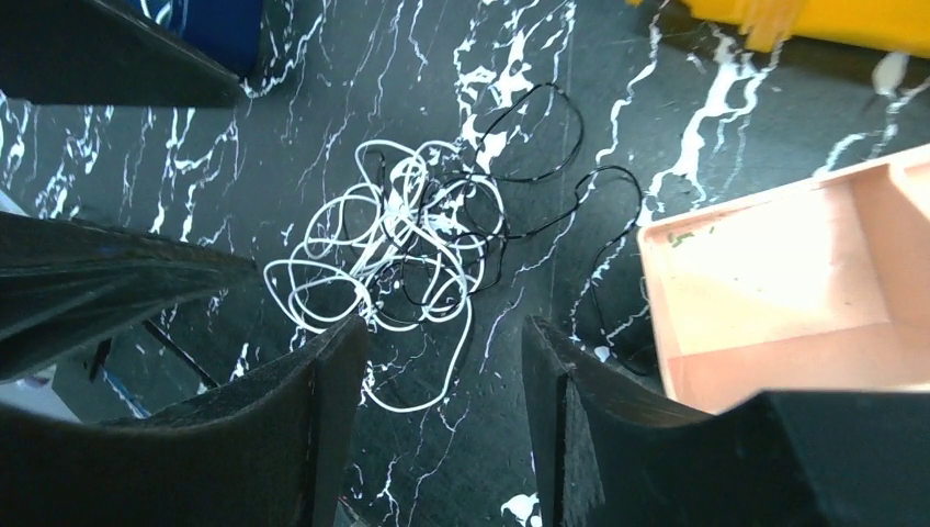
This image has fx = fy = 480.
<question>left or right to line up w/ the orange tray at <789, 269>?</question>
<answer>Right</answer>
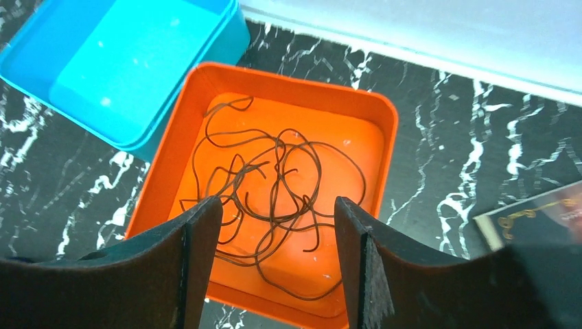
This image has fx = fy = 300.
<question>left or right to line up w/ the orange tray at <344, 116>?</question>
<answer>Right</answer>
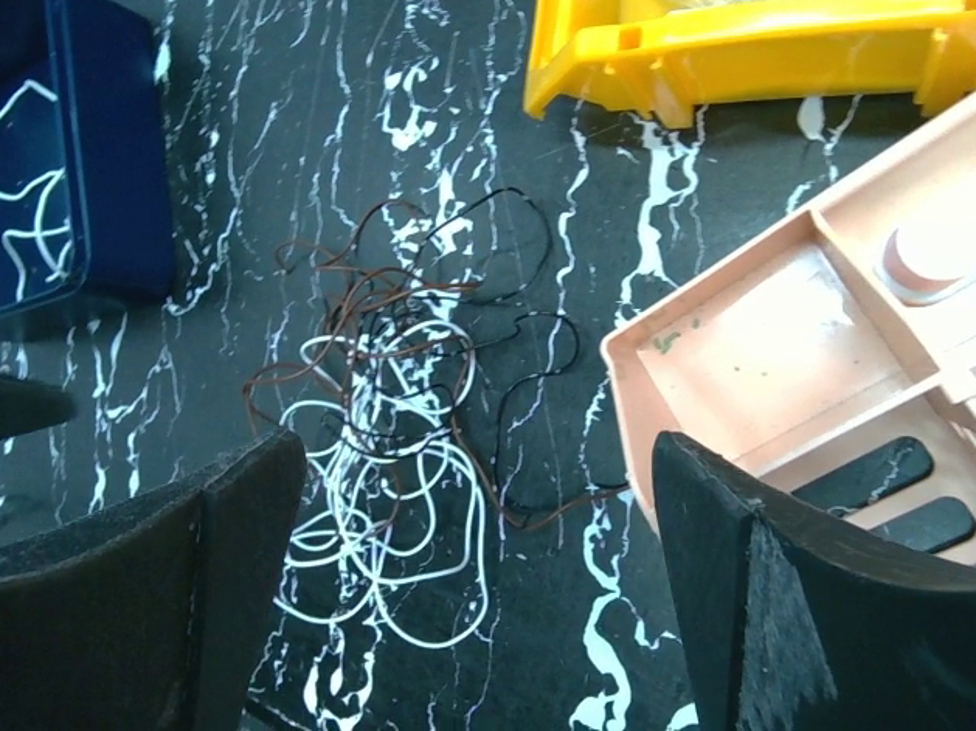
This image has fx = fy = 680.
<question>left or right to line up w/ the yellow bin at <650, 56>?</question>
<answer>Right</answer>
